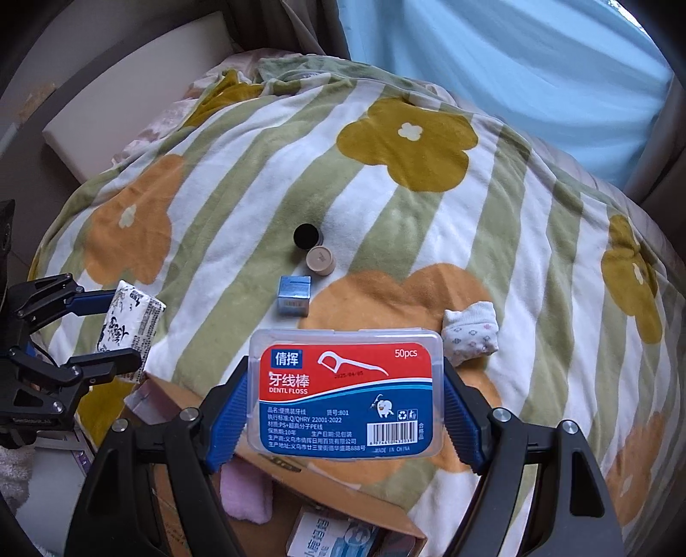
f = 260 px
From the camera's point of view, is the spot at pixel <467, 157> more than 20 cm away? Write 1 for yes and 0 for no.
1
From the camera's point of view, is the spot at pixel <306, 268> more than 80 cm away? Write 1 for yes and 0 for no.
0
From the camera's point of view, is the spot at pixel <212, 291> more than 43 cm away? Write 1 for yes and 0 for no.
0
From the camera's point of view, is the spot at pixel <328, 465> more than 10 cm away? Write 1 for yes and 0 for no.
1
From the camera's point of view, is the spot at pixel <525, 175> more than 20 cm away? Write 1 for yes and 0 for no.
1
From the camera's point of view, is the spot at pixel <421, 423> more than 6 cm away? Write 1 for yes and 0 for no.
1
